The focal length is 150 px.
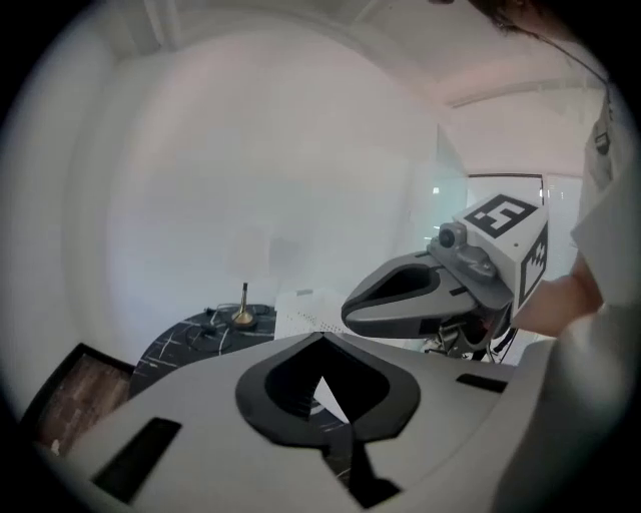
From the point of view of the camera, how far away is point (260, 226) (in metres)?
0.471

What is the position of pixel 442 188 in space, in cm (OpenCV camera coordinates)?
(107.1, -61.6, 108.4)

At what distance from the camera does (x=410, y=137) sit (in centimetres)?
84.6

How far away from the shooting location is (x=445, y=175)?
105.9 centimetres

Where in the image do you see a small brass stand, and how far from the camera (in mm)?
[242,315], 524 mm

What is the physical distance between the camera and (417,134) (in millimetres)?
860

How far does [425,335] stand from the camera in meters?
0.085

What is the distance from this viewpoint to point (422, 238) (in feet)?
3.654

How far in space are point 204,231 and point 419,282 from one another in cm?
74.8

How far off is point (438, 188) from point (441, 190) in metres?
0.054

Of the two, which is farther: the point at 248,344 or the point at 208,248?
the point at 208,248

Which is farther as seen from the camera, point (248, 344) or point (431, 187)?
point (431, 187)

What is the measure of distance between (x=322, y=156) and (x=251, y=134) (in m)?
0.348

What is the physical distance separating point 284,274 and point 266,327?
0.873ft

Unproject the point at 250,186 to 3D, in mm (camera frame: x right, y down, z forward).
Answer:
(-314, -308, 589)

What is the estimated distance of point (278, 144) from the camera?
1.927 feet

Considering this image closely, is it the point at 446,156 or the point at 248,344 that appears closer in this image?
the point at 248,344

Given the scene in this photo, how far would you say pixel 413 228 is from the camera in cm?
104.3
